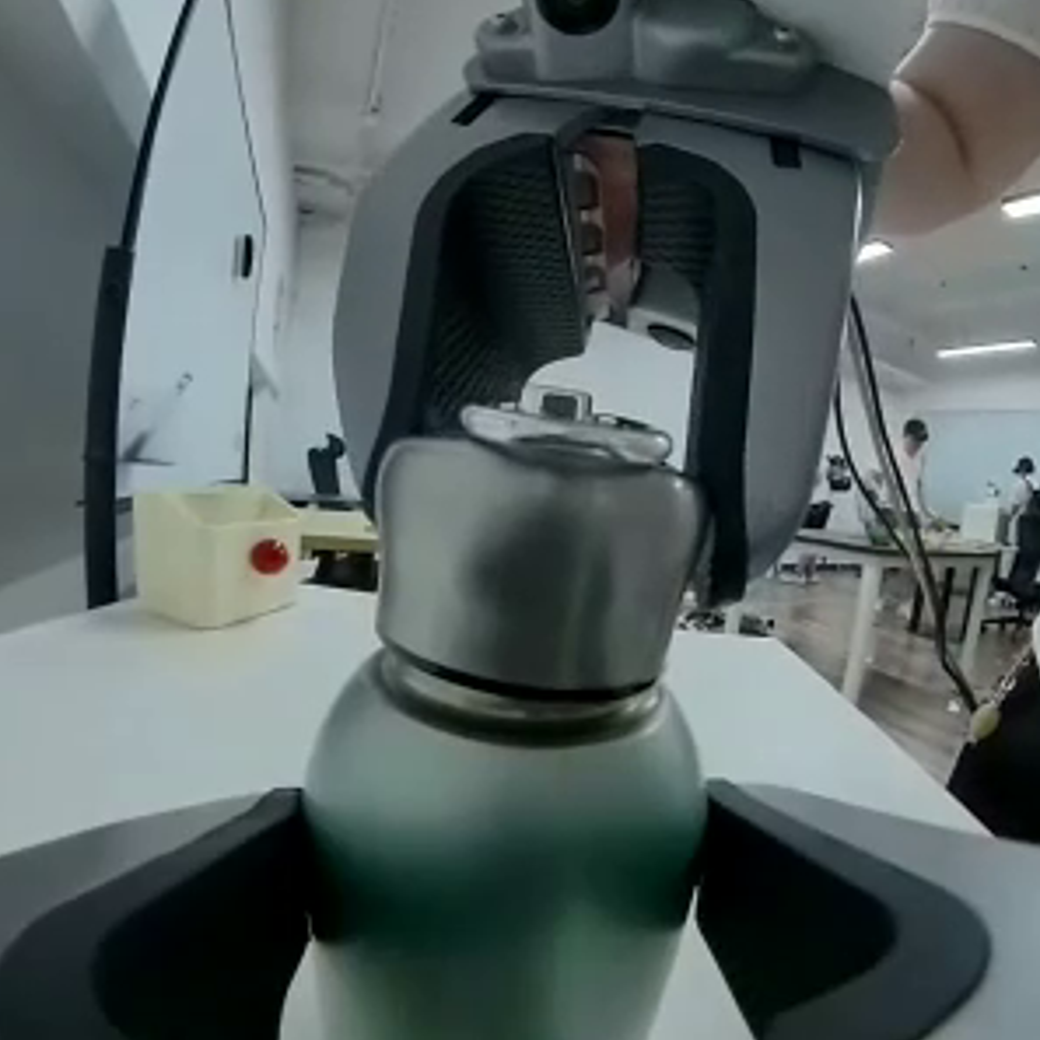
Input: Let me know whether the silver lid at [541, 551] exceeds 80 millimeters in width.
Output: No
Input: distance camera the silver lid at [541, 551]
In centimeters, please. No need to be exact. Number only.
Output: 7
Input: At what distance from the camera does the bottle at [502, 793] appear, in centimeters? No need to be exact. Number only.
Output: 7
